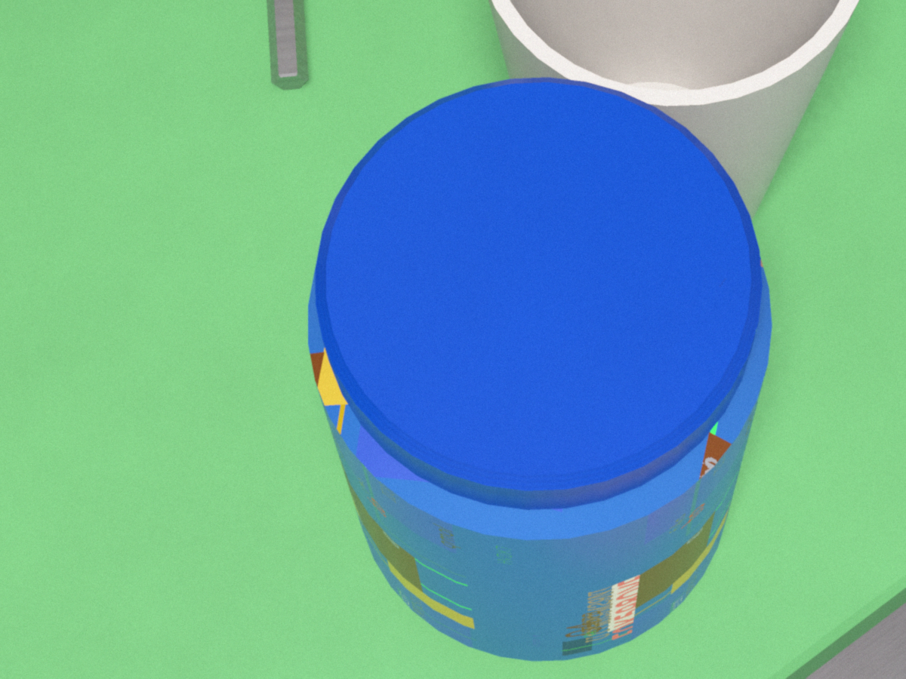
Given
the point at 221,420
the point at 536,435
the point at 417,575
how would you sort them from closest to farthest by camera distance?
the point at 536,435 → the point at 417,575 → the point at 221,420

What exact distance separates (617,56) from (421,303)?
0.496ft

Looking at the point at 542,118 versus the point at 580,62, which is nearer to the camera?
the point at 542,118

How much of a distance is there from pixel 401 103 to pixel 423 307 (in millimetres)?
158

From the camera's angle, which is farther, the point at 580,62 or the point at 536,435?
the point at 580,62

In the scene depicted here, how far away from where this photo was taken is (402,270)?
1.171ft

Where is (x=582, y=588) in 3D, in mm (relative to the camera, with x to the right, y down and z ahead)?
(24, 46, 394)

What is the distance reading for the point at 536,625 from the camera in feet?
1.375

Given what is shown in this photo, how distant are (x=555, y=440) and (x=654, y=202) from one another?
45mm

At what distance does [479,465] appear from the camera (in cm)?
34.4

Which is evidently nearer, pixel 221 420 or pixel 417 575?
pixel 417 575

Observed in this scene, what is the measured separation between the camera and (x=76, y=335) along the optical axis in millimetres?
487

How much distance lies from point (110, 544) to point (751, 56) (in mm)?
176

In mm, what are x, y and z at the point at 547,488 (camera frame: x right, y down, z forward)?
(15, 24, 344)

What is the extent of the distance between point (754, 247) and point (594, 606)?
88 mm

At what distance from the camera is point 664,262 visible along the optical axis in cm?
35.5

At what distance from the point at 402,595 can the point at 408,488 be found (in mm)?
93

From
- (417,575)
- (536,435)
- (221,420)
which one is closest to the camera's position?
(536,435)

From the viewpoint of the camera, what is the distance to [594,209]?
359mm

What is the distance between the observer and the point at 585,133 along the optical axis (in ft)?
1.195

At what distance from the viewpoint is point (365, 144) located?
1.642 feet

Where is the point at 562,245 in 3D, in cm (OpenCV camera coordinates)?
(1.8, -1.6, 35.7)

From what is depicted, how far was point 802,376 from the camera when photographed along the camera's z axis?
47.5 cm
